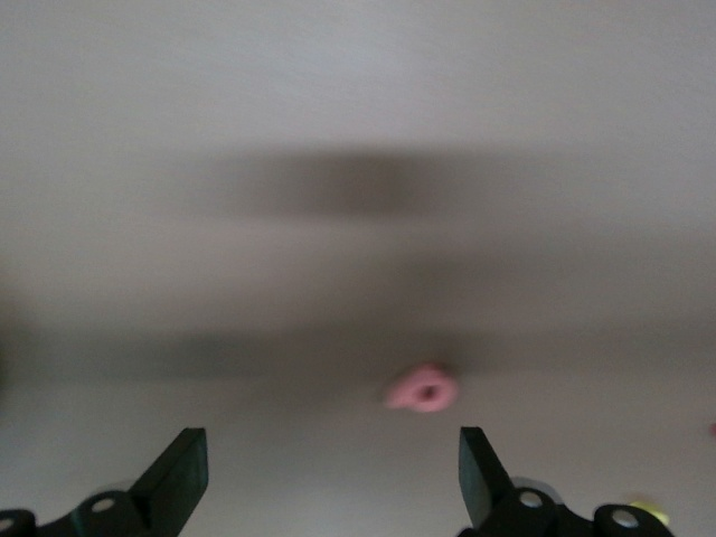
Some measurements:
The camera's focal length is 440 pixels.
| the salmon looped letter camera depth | 24 cm |
